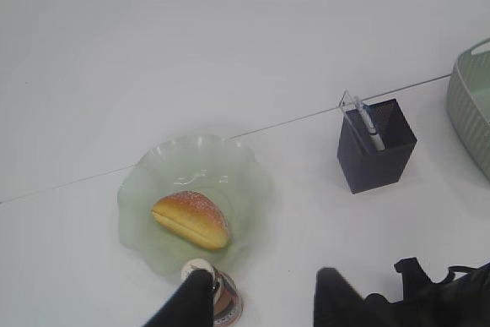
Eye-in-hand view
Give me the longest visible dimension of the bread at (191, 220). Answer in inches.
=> Around 4.3 in.
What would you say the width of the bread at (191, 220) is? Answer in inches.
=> Around 2.5 in.
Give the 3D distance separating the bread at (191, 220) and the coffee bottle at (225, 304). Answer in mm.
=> Around 133 mm.
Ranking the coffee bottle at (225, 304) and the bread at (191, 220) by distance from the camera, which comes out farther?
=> The bread.
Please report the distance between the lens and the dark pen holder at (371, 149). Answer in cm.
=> Around 54.4 cm.
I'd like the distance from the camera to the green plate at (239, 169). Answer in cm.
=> Around 61.5 cm.
